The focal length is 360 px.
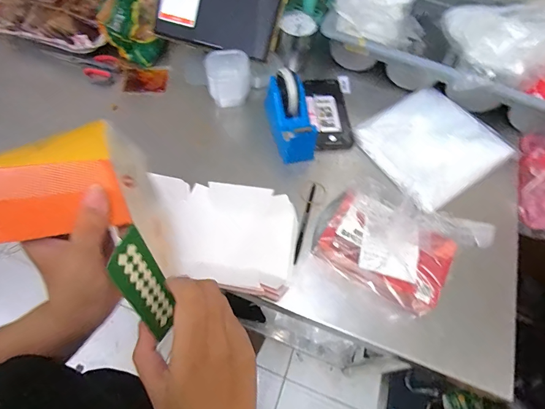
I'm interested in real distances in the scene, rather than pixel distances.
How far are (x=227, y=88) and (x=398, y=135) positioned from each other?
0.327m

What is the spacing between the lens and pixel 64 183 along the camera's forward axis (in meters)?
0.220

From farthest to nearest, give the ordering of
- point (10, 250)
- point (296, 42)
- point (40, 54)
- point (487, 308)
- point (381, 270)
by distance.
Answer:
point (10, 250), point (40, 54), point (296, 42), point (487, 308), point (381, 270)

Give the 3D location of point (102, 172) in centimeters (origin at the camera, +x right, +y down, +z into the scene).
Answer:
(-11.2, -2.1, 22.9)

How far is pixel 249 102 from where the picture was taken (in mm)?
752

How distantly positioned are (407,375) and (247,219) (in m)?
0.874

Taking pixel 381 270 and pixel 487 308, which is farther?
pixel 487 308

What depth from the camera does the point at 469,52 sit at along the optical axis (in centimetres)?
66.8

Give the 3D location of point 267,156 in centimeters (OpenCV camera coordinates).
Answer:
(-1.2, -10.8, 80.4)

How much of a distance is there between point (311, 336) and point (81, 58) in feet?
2.917

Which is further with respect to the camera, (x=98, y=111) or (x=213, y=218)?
(x=98, y=111)

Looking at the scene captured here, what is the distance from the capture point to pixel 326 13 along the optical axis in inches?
29.36

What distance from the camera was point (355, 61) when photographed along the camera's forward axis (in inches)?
28.72

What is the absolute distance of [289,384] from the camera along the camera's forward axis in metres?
1.295

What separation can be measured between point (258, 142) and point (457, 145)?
0.384 meters

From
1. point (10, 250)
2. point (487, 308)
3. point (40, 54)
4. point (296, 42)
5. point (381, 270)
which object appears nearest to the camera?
point (381, 270)

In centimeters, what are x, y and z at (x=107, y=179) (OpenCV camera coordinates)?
(-11.0, -1.7, 23.2)

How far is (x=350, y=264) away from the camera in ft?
1.739

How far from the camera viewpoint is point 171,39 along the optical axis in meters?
0.770

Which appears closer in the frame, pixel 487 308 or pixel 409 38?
pixel 487 308

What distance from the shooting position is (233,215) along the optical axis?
59.5 cm

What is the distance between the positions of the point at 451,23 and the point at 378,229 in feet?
1.592

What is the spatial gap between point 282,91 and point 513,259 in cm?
47.0
